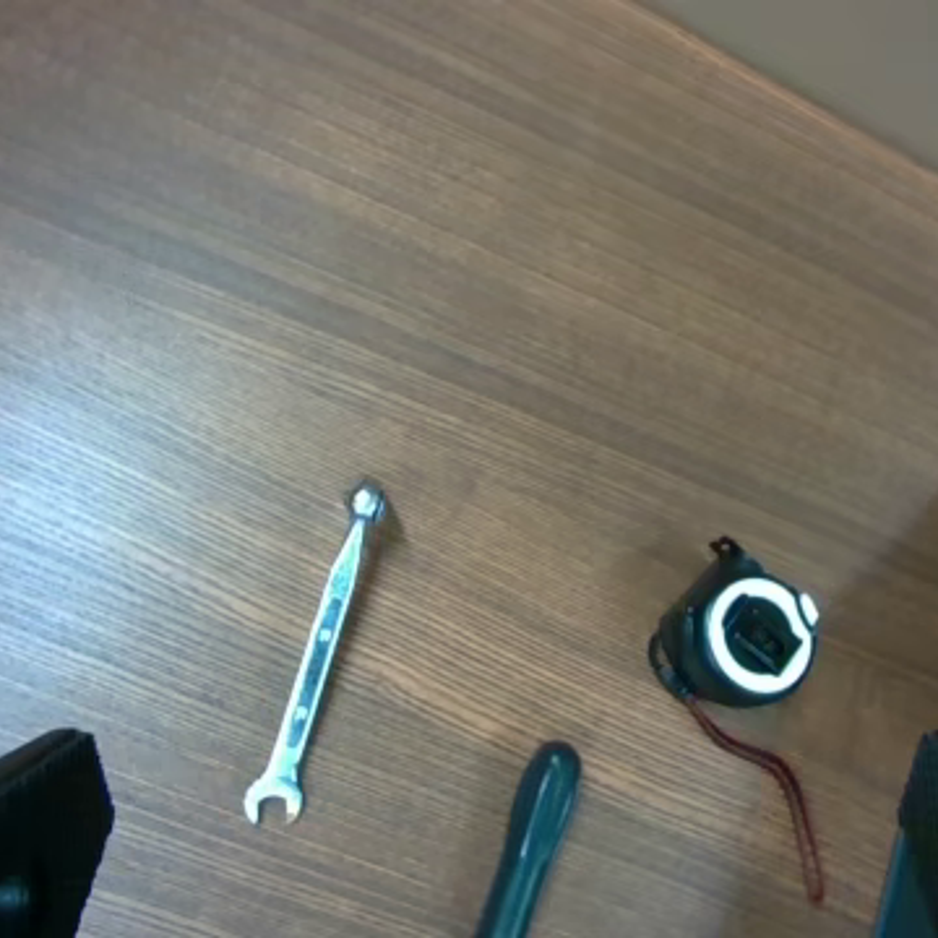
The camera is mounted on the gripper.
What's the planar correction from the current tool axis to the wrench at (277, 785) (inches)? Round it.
3 left and 6 down
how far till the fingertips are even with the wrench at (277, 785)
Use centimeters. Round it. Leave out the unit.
15
